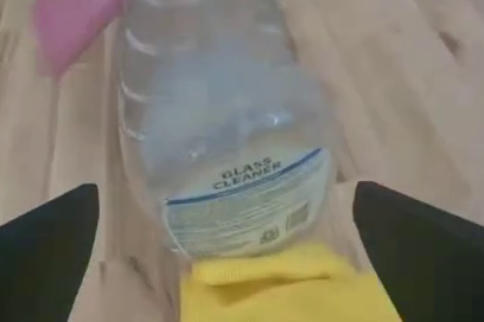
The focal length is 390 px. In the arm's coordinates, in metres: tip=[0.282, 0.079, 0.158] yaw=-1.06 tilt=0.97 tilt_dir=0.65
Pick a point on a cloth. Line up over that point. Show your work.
Cloth: pixel (284, 301)
Spot straight below the gripper: (255, 298)
Gap right in the picture ≈ 0.017 m
Gap up in the picture ≈ -0.002 m
Picture right, in the arm's axes = (cos(yaw), sin(yaw)) = (cos(-1.06), sin(-1.06)) = (0.489, -0.872)
Picture up, in the arm's axes = (-sin(yaw), cos(yaw)) = (0.872, 0.489)
Move = gap right × picture right + gap up × picture up = 0.017 × (0.489, -0.872) + (-0.002) × (0.872, 0.489) = (0.007, -0.016) m
Goal = tip + move = (0.282, 0.079) + (0.007, -0.016) = (0.289, 0.063) m
Distance to move = √(0.007² + (-0.016)²) = 0.017 m
Lined up before the move (within 0.02 m)? 0.017 < 0.02, so yes
